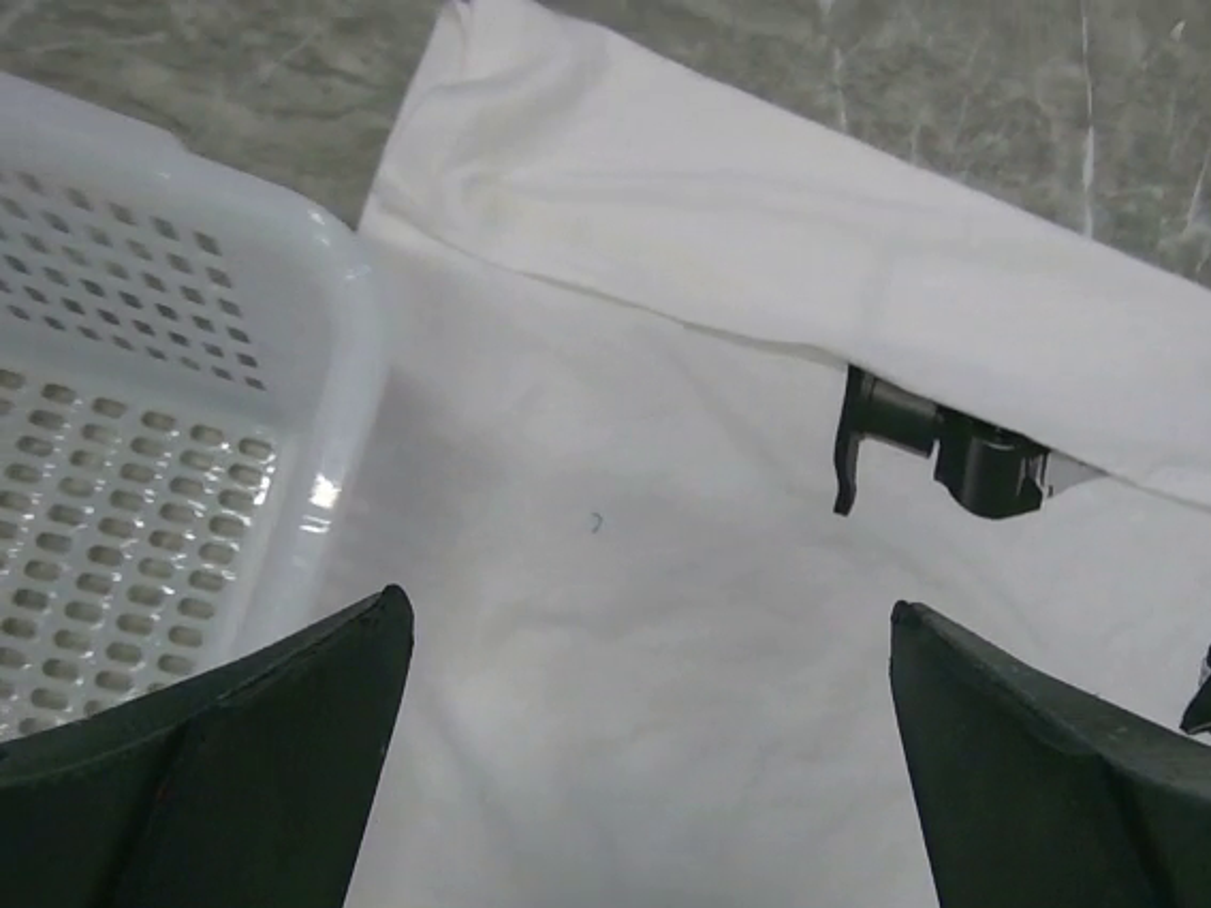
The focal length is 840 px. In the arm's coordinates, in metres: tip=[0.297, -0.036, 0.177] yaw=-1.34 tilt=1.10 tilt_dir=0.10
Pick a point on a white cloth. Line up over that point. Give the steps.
White cloth: at (648, 817)
Going straight down, the gripper lands at: (553, 652)
Error right in the image ≈ 0.036 m
Error up in the image ≈ -0.059 m
Image right, in the arm's axes = (cos(yaw), sin(yaw)) = (cos(-1.34), sin(-1.34)) = (0.229, -0.973)
Image up, in the arm's axes = (-sin(yaw), cos(yaw)) = (0.973, 0.229)
Move = error right * image right + error up * image up = 0.036 * (0.229, -0.973) + (-0.059) * (0.973, 0.229) = (-0.049, -0.049) m
Target = tip + move = (0.297, -0.036) + (-0.049, -0.049) = (0.248, -0.085) m
Length of the move = sqrt((-0.049)^2 + (-0.049)^2) = 0.069 m
Lined up before moving (within 0.02 m)? 0.069 >= 0.02, so no
